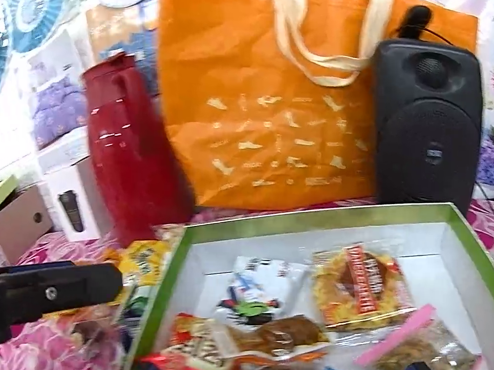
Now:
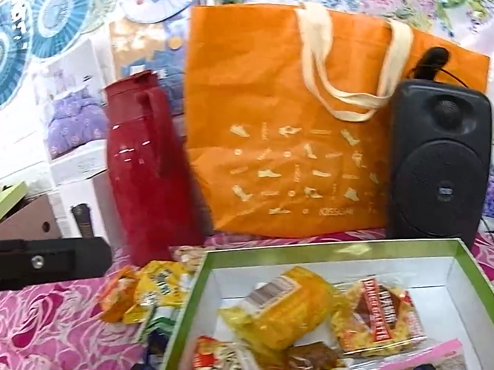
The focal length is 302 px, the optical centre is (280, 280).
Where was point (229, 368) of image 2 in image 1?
[202, 345]
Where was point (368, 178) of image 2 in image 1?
[354, 145]
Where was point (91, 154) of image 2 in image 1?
[76, 141]
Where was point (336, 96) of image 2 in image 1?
[314, 61]
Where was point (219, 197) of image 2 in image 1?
[200, 172]
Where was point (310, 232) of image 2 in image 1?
[297, 203]
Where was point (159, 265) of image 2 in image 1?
[141, 245]
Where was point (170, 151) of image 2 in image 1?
[150, 131]
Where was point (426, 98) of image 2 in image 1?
[408, 56]
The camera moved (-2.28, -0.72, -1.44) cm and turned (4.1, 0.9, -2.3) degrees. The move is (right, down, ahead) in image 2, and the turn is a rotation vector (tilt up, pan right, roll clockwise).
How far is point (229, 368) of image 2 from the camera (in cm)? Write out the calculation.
Same point in image 1: (202, 345)
Lens distortion: small
With the camera's turn undone = (202, 345) rotated by (-4.1, -0.9, 2.3) degrees = (192, 365)
Parallax in x = 192 − 229 = -37 px
Pixels from centre = 192 − 280 = -88 px
Depth = (focal length × move right − pixels from centre × move ahead) ÷ parallax = (302 × (-2.28) − (-88) × (-1.44)) ÷ (-37) = (-688.56 − 126.72) ÷ (-37) = -815.28 ÷ (-37) = 22.0 cm
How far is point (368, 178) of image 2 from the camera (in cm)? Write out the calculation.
Same point in image 1: (354, 145)
Lens distortion: too large to triangulate
Depth ≈ 39.7 cm
